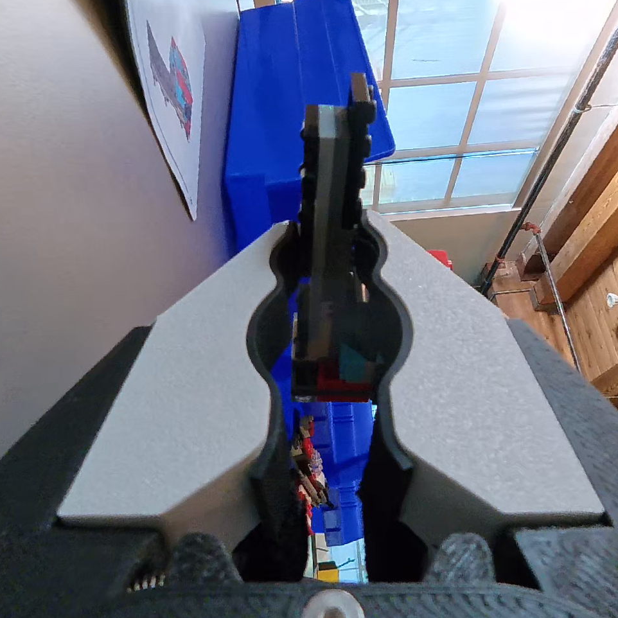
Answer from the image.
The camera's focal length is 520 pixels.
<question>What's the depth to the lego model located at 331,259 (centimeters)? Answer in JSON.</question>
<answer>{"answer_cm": 12.7}</answer>
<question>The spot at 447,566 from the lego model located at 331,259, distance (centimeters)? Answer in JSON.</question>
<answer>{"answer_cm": 8.0}</answer>
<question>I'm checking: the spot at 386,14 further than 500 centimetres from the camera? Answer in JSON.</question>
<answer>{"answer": false}</answer>
